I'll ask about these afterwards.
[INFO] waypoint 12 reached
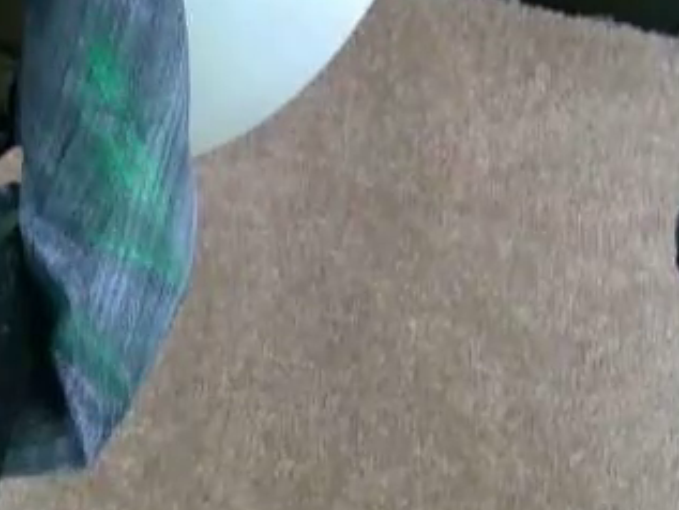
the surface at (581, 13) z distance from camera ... 51.2 cm
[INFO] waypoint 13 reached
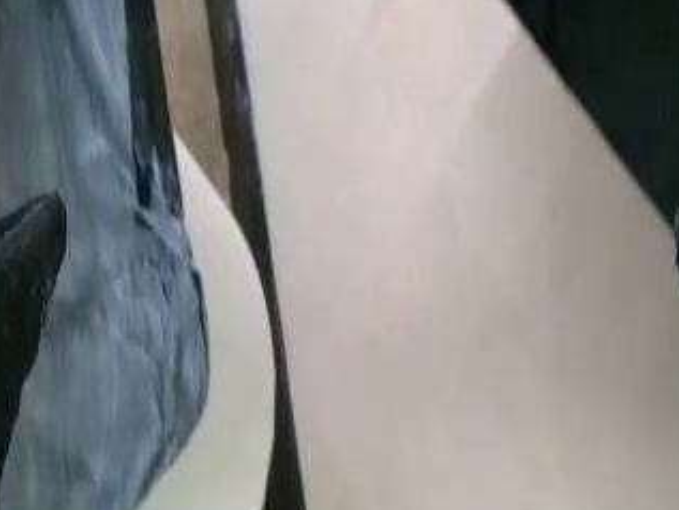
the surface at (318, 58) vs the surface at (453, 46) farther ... The surface at (318, 58)
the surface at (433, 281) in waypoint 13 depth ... 36.6 cm
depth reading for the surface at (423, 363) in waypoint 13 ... 37.3 cm
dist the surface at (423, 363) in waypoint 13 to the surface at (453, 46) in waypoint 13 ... 12.5 cm
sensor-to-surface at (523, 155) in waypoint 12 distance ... 46.1 cm
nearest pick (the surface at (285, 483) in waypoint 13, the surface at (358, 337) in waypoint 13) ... The surface at (358, 337) in waypoint 13
